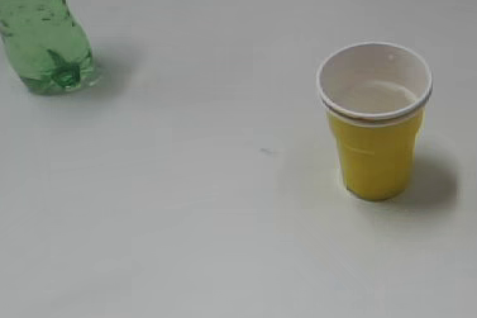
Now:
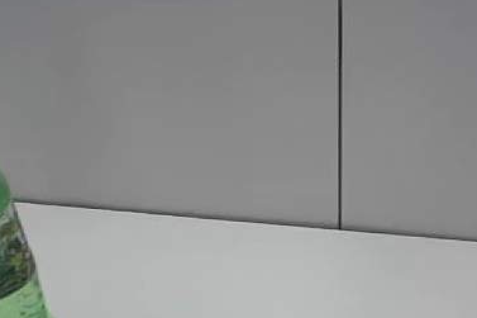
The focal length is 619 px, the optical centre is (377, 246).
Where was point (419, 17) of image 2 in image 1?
out of view
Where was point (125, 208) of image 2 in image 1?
out of view
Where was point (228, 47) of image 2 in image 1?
out of view
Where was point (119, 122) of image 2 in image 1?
out of view
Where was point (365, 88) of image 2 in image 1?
out of view
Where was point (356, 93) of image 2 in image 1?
out of view
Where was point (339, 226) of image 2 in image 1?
out of view
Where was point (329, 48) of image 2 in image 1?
out of view
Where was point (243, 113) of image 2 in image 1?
out of view
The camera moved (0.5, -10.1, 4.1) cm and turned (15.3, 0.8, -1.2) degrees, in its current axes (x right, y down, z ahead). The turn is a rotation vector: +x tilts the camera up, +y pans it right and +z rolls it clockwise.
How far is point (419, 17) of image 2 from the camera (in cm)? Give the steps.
Match in image 1: out of view, so can't triangulate
Depth ≈ 50.4 cm
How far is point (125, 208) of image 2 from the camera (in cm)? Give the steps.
Match in image 1: out of view, so can't triangulate
Depth ≈ 66.3 cm
